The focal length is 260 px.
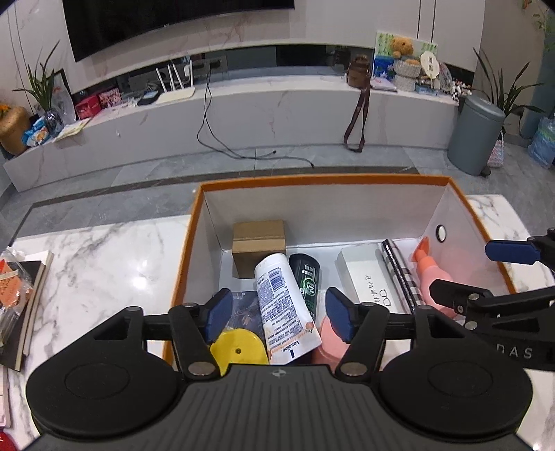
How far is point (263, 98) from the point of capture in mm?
1051

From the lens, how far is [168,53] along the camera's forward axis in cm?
103.0

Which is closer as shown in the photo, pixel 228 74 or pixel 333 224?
pixel 333 224

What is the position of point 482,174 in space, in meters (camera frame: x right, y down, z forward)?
(1.127, -0.317, 1.070)

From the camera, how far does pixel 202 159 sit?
1.210 metres

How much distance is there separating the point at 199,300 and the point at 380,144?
129.6cm

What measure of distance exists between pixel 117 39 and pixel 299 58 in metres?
0.971

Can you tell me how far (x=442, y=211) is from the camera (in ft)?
0.908

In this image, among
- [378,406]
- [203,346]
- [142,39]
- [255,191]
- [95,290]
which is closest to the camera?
[378,406]

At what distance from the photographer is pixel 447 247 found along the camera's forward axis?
271 millimetres

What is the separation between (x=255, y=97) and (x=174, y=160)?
0.525 m

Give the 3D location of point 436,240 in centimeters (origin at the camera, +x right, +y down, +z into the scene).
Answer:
(20.9, 1.1, 29.5)

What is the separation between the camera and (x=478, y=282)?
21.0cm

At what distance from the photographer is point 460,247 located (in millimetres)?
244

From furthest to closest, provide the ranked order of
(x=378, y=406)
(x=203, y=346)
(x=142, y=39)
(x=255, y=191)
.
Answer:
(x=142, y=39) > (x=255, y=191) > (x=203, y=346) > (x=378, y=406)

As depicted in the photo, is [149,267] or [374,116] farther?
[374,116]

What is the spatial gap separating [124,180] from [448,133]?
1778 millimetres

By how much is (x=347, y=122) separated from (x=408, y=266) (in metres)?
1.033

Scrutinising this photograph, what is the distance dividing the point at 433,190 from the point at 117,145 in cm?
143.6

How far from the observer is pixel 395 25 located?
0.918 meters

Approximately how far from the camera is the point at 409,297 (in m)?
0.226

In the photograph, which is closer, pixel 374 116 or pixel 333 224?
pixel 333 224

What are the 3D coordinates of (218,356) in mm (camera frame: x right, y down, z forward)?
(-52, 110, 205)
